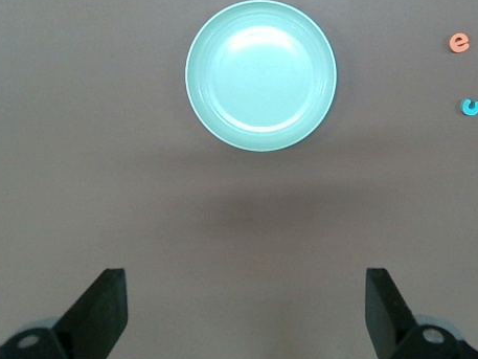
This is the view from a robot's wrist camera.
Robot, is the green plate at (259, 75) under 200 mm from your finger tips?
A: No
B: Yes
A
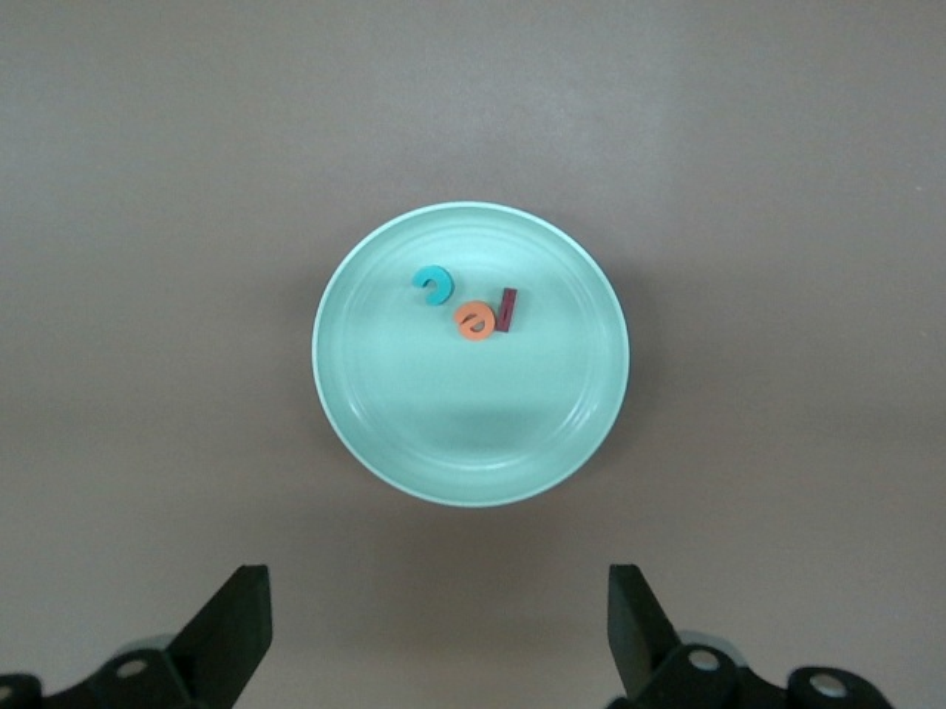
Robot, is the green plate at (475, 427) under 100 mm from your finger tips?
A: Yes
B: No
B
